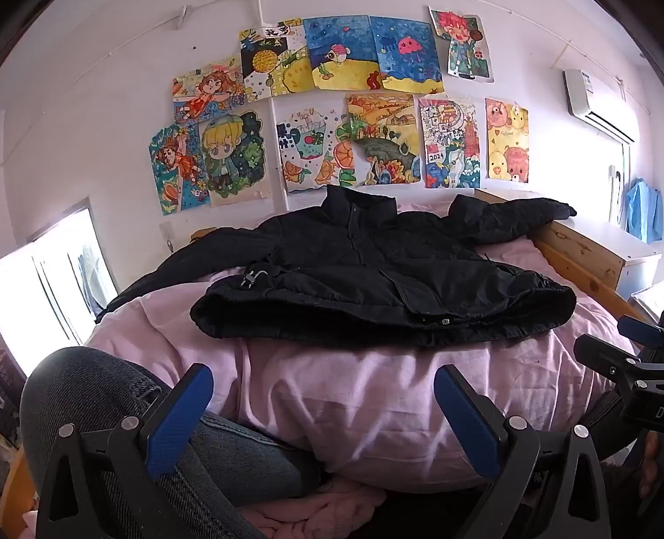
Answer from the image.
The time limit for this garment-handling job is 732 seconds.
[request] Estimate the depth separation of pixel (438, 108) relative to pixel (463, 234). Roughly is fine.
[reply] Pixel (438, 108) is farther by 22cm.
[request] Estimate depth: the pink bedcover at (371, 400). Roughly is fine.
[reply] Around 20cm.
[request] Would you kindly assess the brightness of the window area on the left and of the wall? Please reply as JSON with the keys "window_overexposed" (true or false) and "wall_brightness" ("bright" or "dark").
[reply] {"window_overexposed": true, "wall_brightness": "bright"}
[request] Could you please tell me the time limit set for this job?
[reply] The time limit for this job is 732 seconds.
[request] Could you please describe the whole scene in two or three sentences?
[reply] A black jacket is spread out with its sleeves extended on a bed covered in pink fabric, in a room with white walls. Colourful cartoon-style drawings are stuck to the wall above the bed, and a white air conditioner is mounted to their right. Black gripper parts with blue pads are in the foreground, along with a person's leg in dark jeans.
